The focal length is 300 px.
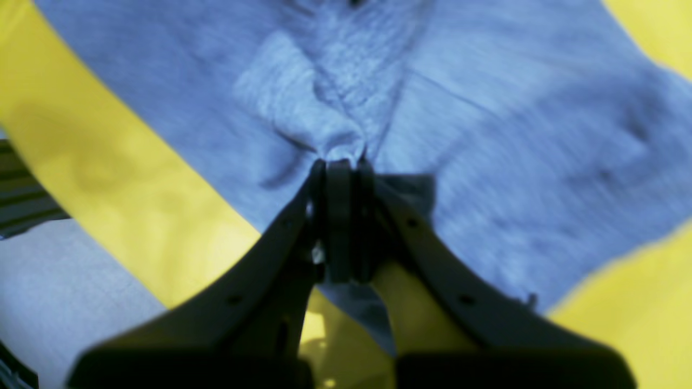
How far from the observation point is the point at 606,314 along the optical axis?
0.196 metres

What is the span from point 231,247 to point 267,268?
14.3 cm

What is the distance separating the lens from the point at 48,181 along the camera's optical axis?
0.186 metres

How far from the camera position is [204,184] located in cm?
18.3

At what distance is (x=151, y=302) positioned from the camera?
205 mm

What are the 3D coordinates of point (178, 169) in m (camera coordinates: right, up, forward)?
(-0.103, 0.016, 0.182)

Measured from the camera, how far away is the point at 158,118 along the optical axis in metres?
0.166

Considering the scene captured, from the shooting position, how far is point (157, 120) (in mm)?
167

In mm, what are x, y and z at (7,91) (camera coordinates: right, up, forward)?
(-203, 62, 173)

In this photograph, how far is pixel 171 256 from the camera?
198 mm

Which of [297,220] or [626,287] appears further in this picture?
[626,287]

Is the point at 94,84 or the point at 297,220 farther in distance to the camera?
the point at 94,84

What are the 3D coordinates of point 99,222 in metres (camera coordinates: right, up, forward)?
(-0.161, -0.018, 0.192)

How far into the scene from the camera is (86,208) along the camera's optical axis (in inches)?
7.48

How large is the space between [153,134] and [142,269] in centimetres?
9.3

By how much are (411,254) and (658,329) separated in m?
0.248

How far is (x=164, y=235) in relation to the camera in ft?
0.637

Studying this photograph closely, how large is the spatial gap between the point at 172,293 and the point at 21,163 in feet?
0.405

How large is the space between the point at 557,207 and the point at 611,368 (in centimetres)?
13.9

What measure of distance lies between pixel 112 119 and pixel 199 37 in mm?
78

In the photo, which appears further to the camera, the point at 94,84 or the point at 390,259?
the point at 94,84
